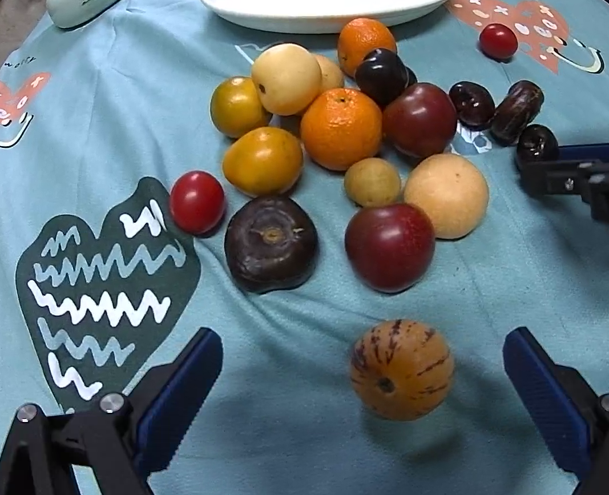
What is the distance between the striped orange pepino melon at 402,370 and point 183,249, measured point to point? 12.6 centimetres.
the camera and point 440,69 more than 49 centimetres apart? Nope.
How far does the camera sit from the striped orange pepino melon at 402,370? 11.5 centimetres.
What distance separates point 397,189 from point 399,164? 3.0 centimetres.
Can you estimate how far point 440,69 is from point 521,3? 19.9 centimetres.
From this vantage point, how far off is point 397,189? 16.8 centimetres.
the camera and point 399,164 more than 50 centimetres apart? Nope.
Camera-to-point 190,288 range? 17.2 centimetres.
